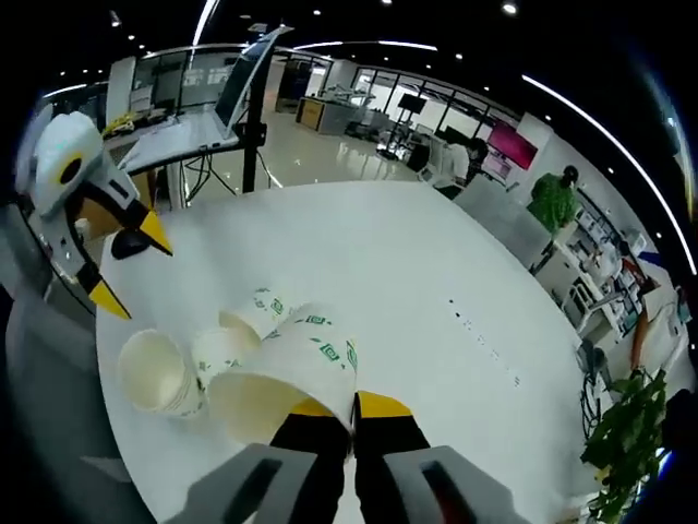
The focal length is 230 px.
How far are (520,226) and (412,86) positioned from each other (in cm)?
544.9

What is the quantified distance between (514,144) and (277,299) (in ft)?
9.231

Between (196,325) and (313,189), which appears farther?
(313,189)

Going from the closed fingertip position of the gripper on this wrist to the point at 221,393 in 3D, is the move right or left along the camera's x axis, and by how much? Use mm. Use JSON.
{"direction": "left", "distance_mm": 70}

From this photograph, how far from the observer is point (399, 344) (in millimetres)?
338

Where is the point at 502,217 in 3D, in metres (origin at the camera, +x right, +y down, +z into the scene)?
(0.641, -0.258, 0.788)

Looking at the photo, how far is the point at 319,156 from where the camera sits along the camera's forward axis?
289.2cm

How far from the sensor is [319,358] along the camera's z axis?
88 millimetres

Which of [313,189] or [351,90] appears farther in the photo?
[351,90]

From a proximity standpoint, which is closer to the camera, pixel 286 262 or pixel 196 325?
pixel 196 325

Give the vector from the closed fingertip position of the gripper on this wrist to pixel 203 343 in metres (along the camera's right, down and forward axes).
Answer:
(-0.159, 0.009, 0.061)

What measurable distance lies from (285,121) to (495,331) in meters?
5.576

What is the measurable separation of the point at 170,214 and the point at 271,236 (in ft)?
0.831

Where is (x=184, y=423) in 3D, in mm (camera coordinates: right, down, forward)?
(-188, 164, 169)

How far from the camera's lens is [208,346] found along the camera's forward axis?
18.9cm

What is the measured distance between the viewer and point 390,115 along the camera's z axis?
14.006ft

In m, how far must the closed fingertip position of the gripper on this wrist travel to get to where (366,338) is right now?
0.204

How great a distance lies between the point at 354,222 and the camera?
1.756ft

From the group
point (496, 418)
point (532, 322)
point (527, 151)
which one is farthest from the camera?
point (527, 151)

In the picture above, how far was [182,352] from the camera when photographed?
224 millimetres

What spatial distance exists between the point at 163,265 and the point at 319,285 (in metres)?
0.280

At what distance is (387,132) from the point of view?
4260mm

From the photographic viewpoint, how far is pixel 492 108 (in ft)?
10.001

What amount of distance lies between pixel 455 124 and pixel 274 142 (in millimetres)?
3768

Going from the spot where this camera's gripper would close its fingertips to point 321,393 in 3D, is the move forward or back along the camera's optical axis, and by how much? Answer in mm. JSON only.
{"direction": "back", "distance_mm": 55}

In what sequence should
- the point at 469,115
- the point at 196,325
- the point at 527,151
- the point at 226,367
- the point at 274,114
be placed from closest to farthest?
1. the point at 226,367
2. the point at 196,325
3. the point at 527,151
4. the point at 469,115
5. the point at 274,114

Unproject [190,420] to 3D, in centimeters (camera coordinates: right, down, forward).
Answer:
(-18.2, 16.1, 17.4)
